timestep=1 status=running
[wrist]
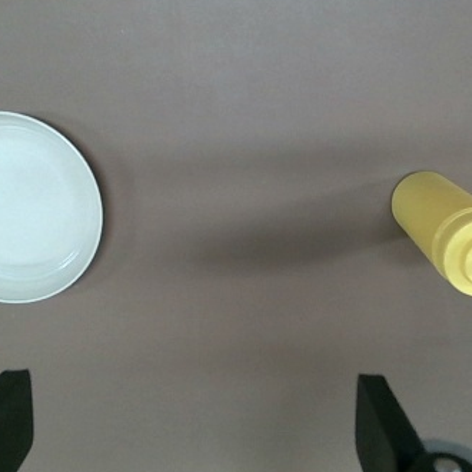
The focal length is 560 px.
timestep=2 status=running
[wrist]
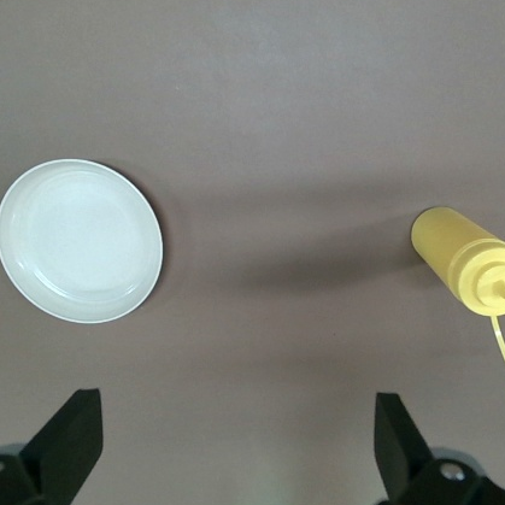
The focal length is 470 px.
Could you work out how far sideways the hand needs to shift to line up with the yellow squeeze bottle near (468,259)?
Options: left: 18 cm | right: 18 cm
right: 18 cm
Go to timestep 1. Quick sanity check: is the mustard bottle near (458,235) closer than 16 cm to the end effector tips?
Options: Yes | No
No
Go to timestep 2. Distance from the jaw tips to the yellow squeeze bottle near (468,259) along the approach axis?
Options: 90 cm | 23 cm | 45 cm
23 cm
